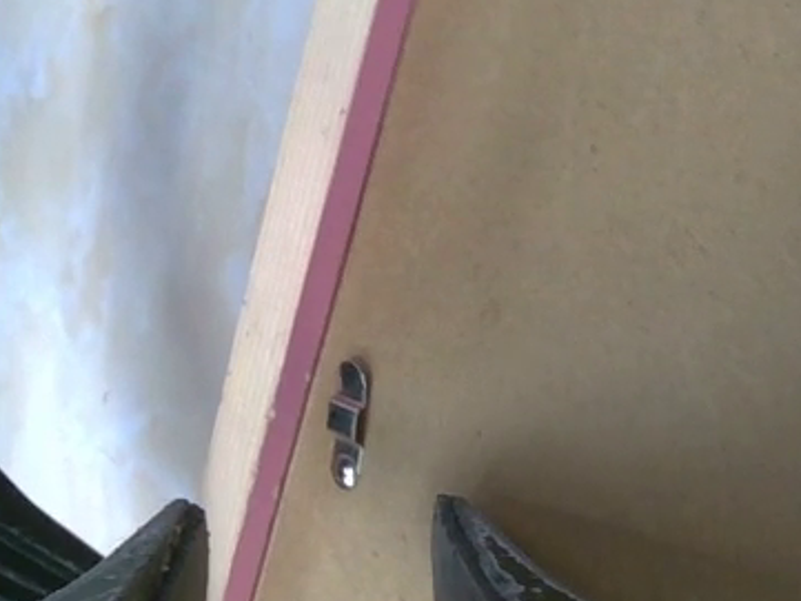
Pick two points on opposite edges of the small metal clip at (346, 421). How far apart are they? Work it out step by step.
Physical span: about 2.3 cm
Endpoints: (339, 484), (353, 360)
Apparent span = sqrt((353 - 339)^2 + (484 - 360)^2) = 125 px
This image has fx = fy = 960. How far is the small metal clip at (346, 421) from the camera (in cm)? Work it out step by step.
Distance from the camera = focal length * physical span / apparent span = 960 * 2.3 / 125 = 17.7 cm
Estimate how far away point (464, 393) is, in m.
0.15
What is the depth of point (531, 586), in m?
0.10
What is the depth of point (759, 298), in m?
0.12
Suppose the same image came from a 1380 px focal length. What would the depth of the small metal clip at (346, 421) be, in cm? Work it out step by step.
Distance from the camera = focal length * physical span / apparent span = 1380 * 2.3 / 125 = 25.4 cm
